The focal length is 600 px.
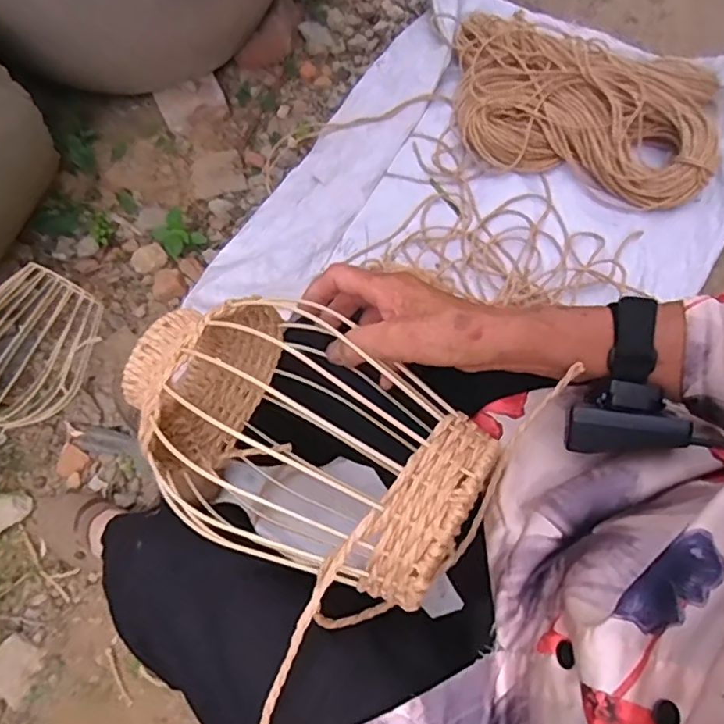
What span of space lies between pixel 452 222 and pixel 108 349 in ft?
2.079

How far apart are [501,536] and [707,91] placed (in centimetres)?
107.5

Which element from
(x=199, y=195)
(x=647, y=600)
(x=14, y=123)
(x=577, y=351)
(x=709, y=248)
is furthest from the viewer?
(x=199, y=195)

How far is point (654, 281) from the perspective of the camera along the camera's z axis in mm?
979

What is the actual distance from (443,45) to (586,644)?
1171 millimetres

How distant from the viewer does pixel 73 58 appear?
3.210ft

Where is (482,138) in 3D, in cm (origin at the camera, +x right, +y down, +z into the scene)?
(21.5, -40.0, 106.7)

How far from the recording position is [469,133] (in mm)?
1072

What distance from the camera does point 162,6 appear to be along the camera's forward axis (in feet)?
3.063

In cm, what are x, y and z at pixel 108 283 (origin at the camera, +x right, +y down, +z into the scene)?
(-43.7, -13.6, 103.2)

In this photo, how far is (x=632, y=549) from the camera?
0.304 m

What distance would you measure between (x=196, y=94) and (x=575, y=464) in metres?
1.013

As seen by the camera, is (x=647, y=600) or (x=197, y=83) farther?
(x=197, y=83)

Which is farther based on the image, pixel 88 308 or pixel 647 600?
pixel 88 308

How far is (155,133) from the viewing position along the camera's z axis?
45.15 inches

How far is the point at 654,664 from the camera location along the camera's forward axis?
253mm

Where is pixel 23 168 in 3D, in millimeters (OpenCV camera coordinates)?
(-509, -291, 898)

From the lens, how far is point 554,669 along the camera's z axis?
0.956ft

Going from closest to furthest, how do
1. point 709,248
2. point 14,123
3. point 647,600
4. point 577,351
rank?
point 647,600
point 577,351
point 14,123
point 709,248

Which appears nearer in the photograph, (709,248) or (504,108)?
(709,248)

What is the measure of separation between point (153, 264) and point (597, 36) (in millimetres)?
979

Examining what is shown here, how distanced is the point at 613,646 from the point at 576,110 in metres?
1.060

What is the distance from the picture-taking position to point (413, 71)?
117.0 centimetres
